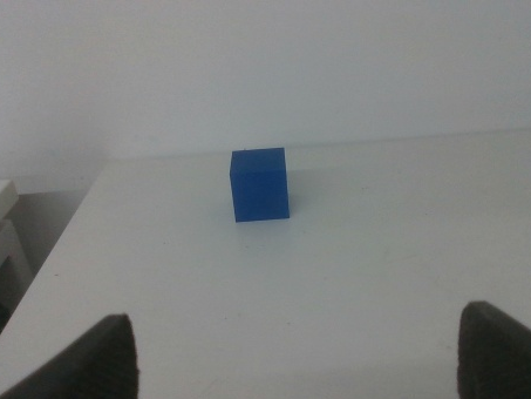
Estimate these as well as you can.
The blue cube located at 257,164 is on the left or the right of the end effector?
left
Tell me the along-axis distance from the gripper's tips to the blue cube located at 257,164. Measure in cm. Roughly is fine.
36
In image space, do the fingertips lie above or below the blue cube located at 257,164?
below
